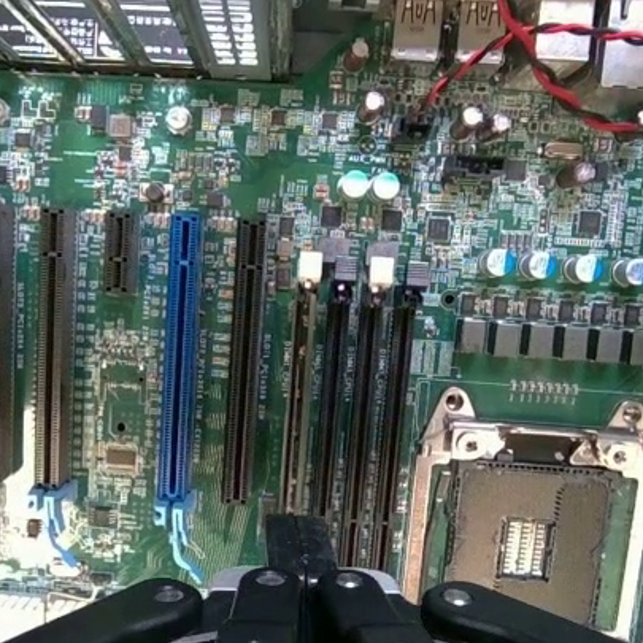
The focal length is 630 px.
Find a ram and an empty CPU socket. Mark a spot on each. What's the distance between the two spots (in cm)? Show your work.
Ram: at (296, 392), depth ≈ 20.2 cm
Empty CPU socket: at (526, 532), depth ≈ 20.4 cm
Difference in the image plane ≈ 8.9 cm
Depth difference = 20.4 − 20.2 = 0.2 cm
Straight-line distance = √(difference in the image plane² + depth difference²) = √(8.9² + 0.2²) = 8.9 cm
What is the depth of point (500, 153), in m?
0.19
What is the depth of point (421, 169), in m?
0.19
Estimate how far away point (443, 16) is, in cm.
17.6
